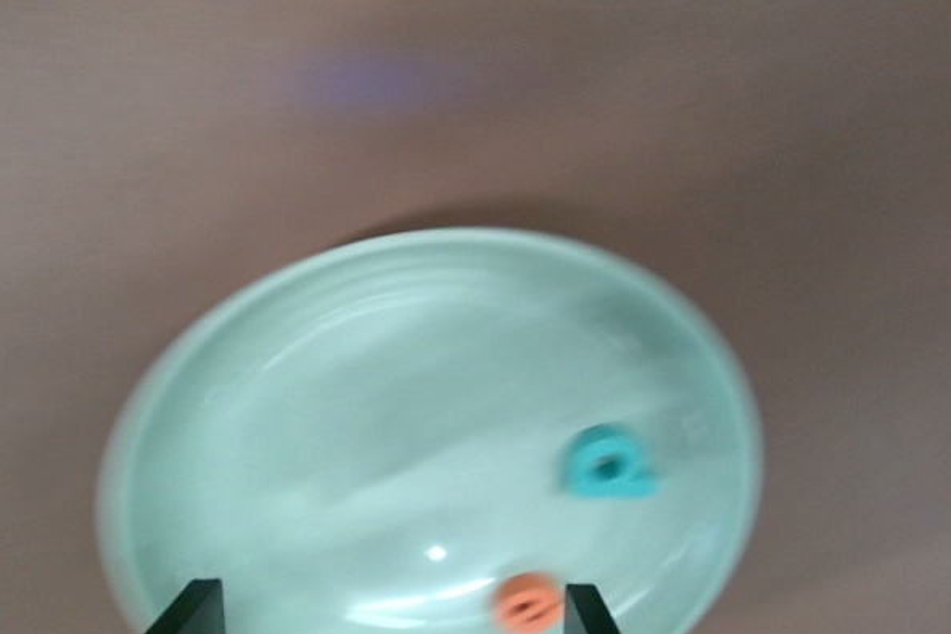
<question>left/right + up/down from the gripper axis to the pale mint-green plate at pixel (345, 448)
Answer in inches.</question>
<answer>The gripper should go 0.8 in left and 1.3 in up.</answer>
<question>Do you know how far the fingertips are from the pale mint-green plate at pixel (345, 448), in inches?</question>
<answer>I'd put it at 2.1 in.</answer>
